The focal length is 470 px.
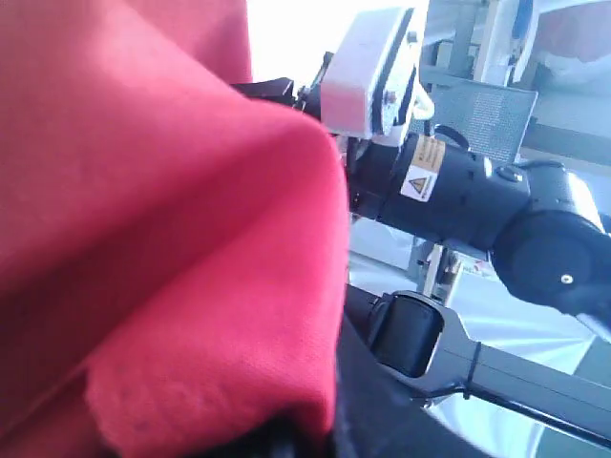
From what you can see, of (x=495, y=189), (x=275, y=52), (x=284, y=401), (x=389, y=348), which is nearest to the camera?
(x=284, y=401)

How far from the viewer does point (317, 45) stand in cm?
43.7

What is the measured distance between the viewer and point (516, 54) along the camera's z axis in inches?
71.79

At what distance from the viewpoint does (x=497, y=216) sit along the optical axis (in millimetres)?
248

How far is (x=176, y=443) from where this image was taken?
6.0 cm

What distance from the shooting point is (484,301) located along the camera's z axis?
253.2cm

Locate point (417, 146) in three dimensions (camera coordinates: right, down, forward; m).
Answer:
(0.064, -0.034, 0.262)

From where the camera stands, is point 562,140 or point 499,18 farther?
point 562,140

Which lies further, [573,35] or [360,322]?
[573,35]

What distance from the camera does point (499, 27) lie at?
1.60 metres

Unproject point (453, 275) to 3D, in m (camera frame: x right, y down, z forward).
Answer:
(0.738, 0.331, 2.316)

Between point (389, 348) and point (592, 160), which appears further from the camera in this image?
point (592, 160)

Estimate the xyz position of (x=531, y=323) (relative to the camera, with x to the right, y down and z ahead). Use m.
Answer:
(1.181, 0.603, 2.460)

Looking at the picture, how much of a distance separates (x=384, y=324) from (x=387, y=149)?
276mm

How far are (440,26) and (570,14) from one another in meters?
1.52

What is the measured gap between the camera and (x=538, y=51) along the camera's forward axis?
3.32m

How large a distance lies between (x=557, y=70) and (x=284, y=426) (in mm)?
4099

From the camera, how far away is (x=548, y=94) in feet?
11.97

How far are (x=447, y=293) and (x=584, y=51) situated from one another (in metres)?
2.06

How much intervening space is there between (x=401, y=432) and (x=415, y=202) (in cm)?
20.1

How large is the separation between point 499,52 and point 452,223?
1.67 meters

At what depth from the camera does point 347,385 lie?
0.255 ft

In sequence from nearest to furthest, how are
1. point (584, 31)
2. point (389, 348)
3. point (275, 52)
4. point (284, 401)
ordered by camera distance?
point (284, 401)
point (275, 52)
point (389, 348)
point (584, 31)
